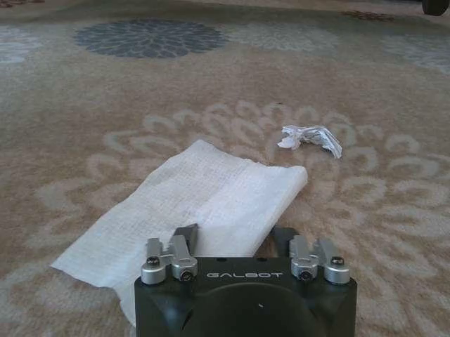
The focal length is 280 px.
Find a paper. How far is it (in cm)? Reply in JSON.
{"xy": [318, 135], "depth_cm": 31.5}
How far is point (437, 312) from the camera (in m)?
0.18
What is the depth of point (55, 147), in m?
0.30
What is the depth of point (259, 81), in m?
0.47
